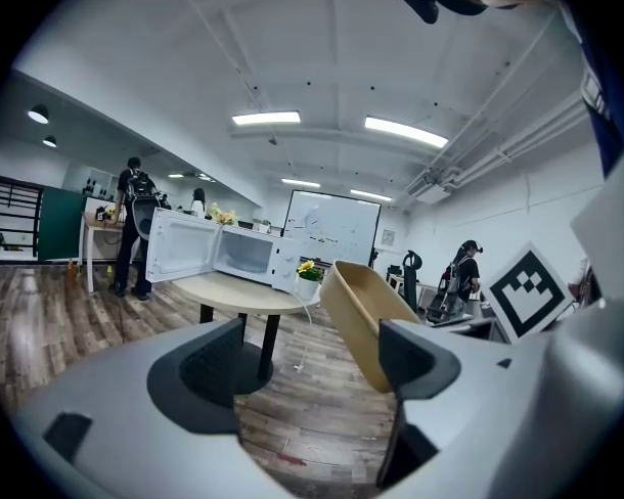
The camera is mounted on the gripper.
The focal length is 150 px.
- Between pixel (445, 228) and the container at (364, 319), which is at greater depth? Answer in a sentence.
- Between pixel (445, 228) and the container at (364, 319), the greater distance from the camera belongs to pixel (445, 228).
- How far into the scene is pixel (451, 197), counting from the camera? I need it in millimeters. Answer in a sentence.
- The range from the camera to pixel (451, 197) is 3049 millimeters.
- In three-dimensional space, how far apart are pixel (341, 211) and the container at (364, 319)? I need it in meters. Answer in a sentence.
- The actual distance between pixel (341, 211) and the container at (364, 319) is close to 1.923 meters.
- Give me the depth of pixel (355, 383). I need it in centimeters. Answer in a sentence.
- The camera is separated from pixel (355, 383) by 97.7 centimeters.
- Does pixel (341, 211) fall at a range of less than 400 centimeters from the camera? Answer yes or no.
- yes
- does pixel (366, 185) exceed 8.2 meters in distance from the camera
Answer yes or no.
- no
